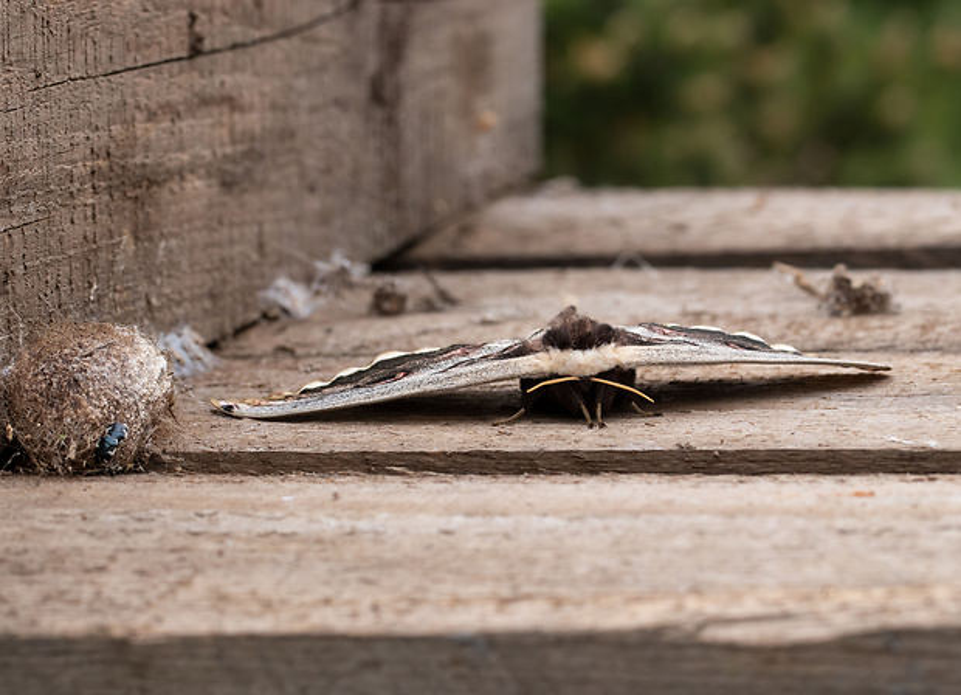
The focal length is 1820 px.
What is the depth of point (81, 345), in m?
0.325
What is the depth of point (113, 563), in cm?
27.4
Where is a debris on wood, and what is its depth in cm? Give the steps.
Position in the image: (843, 292)
Edges: (774, 267), (892, 304)
Size in the image = √((892 - 774)² + (304 - 267)²) = 124 px
True size ≈ 2.8 cm
Depth = focal length × true size / size in the image = 1820 × 2.8 / 124 = 41.1 cm
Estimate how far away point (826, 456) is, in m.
0.309
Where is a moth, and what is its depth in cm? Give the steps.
Position in the image: (541, 368)
Edges: (211, 401), (885, 368)
Size in the image = √((885 - 211)² + (401 - 368)²) = 675 px
True size ≈ 12.7 cm
Depth = focal length × true size / size in the image = 1820 × 12.7 / 675 = 34.2 cm
